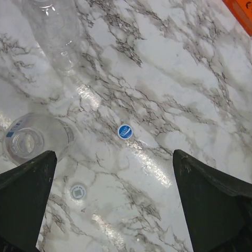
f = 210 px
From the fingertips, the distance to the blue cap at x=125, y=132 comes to 25.3 cm.
